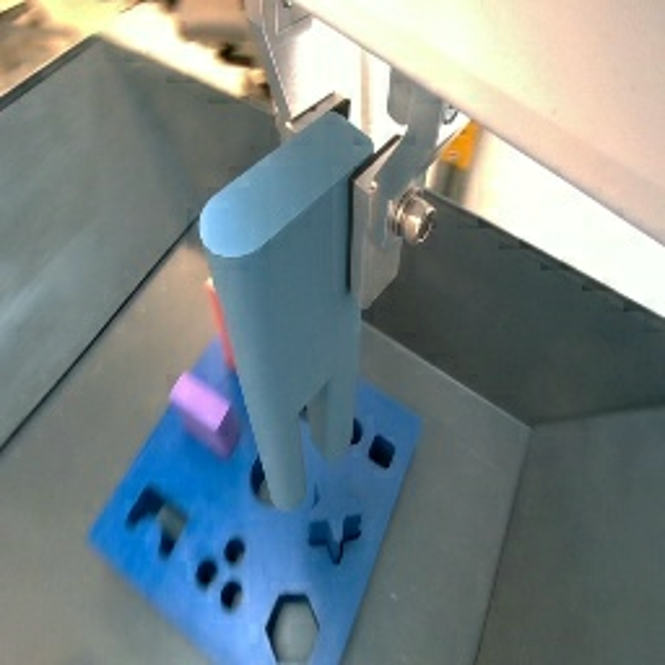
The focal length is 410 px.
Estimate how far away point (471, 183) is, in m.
0.43
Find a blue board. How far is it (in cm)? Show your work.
Location: (198, 531)
Edges: (133, 467), (376, 552)
Size in the image = sqrt((376 - 133)^2 + (552 - 467)^2) = 257 px
Actual size: about 23.2 cm
Distance from the camera = focal length * actual size / size in the image = 410 * 23.2 / 257 = 37.0 cm
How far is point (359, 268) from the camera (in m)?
0.14
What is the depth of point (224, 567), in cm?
34.5
